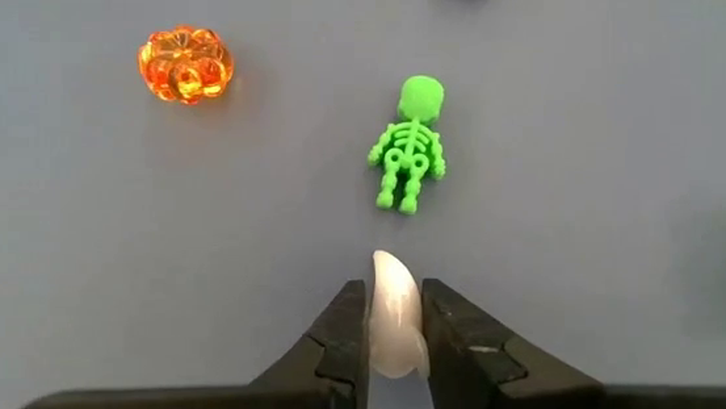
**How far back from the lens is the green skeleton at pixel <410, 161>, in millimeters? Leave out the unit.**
108

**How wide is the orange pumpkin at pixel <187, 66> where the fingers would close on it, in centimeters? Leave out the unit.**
2.4

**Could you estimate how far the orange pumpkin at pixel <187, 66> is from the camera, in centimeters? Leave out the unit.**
10.9

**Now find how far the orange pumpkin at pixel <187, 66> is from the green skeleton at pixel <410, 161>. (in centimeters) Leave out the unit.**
6.2

